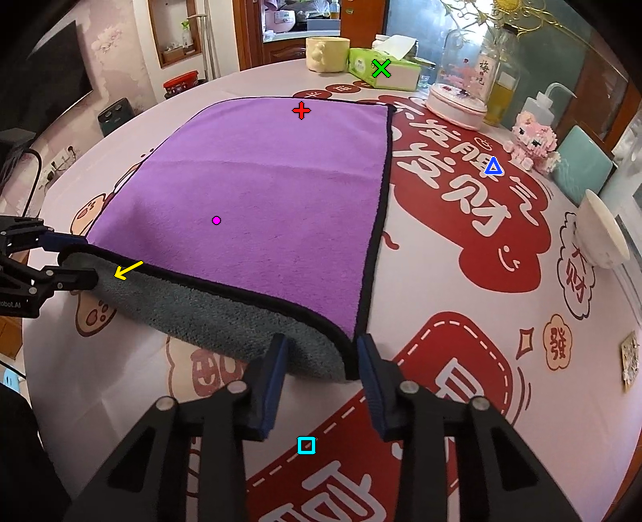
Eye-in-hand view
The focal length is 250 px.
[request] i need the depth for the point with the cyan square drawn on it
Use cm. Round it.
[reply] About 11 cm.
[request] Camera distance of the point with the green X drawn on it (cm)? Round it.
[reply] About 31 cm.
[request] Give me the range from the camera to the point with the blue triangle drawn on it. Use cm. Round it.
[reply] About 25 cm.
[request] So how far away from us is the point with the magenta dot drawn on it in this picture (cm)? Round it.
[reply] About 18 cm.
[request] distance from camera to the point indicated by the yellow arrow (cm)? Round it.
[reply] About 14 cm.
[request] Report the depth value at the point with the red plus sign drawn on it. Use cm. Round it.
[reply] About 27 cm.
